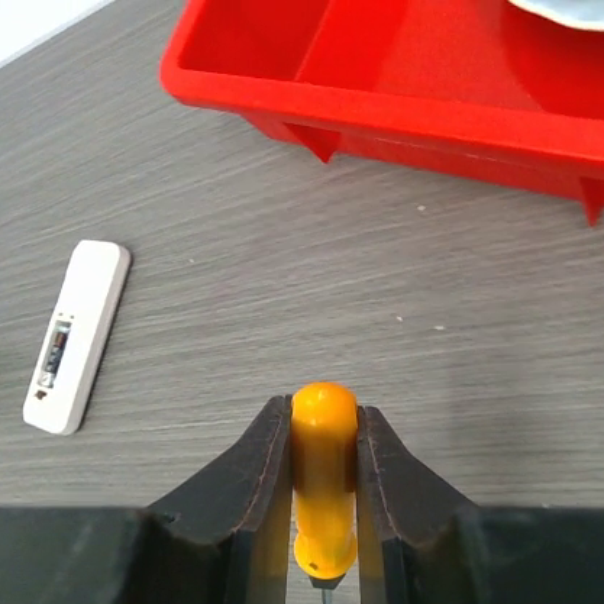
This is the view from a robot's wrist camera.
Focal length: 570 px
- Measuring how far the screwdriver at <325, 419> is from the white remote control at <96, 274>, with the tape's end hooked on the screwdriver at <325, 419>, which way does the tape run across the photo: right or left?
- left
- After swapping the positions of the screwdriver at <325, 419> and the white remote control at <96, 274> in an editor, which side of the screwdriver at <325, 419> is the white remote control at <96, 274> on, left or right?
- right
- When rendering a z-buffer whose values increase with distance from the camera, which has the smaller value, the screwdriver at <325, 419> or the white remote control at <96, 274>?
- the screwdriver
- Reading the image line by line, starting at the top like a page of text, which of the white remote control at <96, 274> or the screwdriver at <325, 419> comes later?
- the screwdriver
